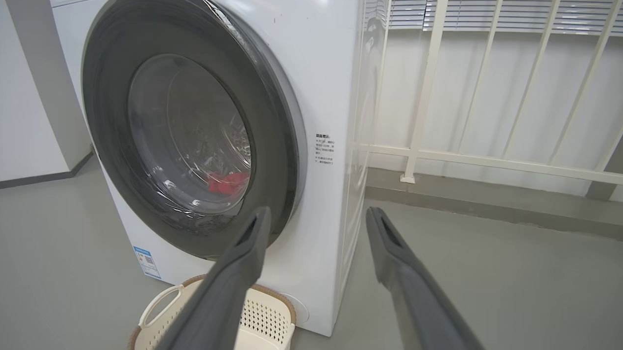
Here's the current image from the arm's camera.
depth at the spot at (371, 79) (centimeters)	50.5
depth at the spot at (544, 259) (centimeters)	78.9
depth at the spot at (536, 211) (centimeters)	96.1
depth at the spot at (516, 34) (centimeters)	90.6
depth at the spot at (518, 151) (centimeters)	107.2
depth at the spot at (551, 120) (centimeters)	98.4
